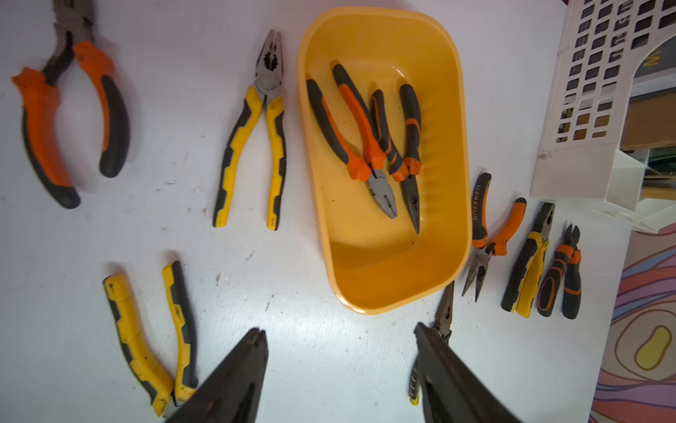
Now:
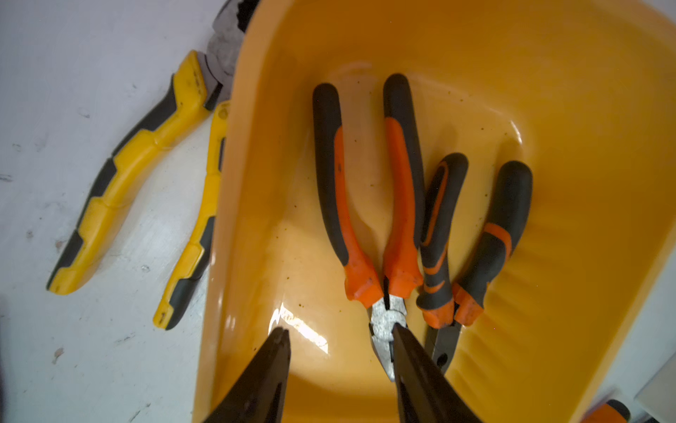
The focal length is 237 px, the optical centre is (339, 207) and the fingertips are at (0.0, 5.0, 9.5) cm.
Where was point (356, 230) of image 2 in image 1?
[346, 143]
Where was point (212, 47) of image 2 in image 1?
[257, 80]
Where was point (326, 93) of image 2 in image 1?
[312, 81]
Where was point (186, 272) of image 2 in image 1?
[276, 192]
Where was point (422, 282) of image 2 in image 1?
[386, 159]
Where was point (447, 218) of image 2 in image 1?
[384, 121]
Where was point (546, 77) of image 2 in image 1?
[396, 43]
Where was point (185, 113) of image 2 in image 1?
[256, 113]
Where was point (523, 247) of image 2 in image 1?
[424, 124]
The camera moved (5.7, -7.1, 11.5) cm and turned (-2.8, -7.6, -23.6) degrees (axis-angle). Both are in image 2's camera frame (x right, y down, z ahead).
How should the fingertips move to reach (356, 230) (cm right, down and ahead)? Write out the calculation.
Same point in image 1: (346, 143)
Lens distortion: small, but non-square pixels can throw off triangulation
Depth ≈ 13.7 cm
Right of the camera = (x - centre x) * depth / focal length = (356 - 339) * 13.7 / 237 = 1.0 cm
Down from the camera = (y - centre y) * depth / focal length = (230 - 207) * 13.7 / 237 = 1.3 cm
Offset = (right, down, depth) - fingertips = (1.0, 1.3, 13.7) - (0.0, 5.0, 9.5) = (1.0, -3.7, 4.2) cm
If I closed now, would that point be between the fingertips? no
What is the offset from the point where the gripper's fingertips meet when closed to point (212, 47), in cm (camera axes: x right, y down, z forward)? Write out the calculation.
Same point in image 1: (257, 80)
Lens distortion: small
With the camera's turn undone = (257, 80) rotated by (2.8, 7.6, 23.6) degrees = (348, 52)
Parallax in x = 348 - 212 = 136 px
Pixels from centre = 348 - 339 = 9 px
Depth = (focal length * move right - pixels from centre * move ahead) / parallax = (237 * 5.7 - 9 * 11.5) / 136 = (1350.9 - 103.5) / 136 = 1247.4 / 136 = 9.2 cm
Right of the camera ≈ -5.0 cm
Down from the camera ≈ -5.8 cm
Offset = (right, down, depth) - fingertips = (-5.0, -5.8, 9.2) - (0.0, 5.0, 9.5) = (-5.0, -10.8, -0.3) cm
If I closed now, would that point be between the fingertips? no
